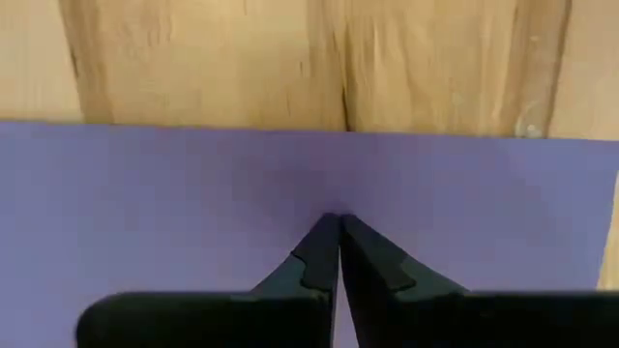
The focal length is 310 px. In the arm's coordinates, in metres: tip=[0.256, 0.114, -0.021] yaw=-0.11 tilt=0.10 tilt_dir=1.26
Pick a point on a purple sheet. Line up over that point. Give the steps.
Purple sheet: pixel (138, 206)
Where the gripper would land: (340, 231)
Offset right in the picture ≈ -0.067 m
Offset up in the picture ≈ 0.012 m
Picture right, in the arm's axes = (cos(yaw), sin(yaw)) = (cos(-0.11), sin(-0.11)) = (0.994, -0.110)
Picture up, in the arm's axes = (-sin(yaw), cos(yaw)) = (0.110, 0.994)
Move = offset right × picture right + offset up × picture up = -0.067 × (0.994, -0.110) + 0.012 × (0.110, 0.994) = (-0.065, 0.019) m
Goal = tip + move = (0.256, 0.114) + (-0.065, 0.019) = (0.191, 0.133) m
Length of the move = √((-0.065)² + 0.019²) = 0.068 m
Already lined up (within 0.02 m)? 0.068 ≥ 0.02, so no
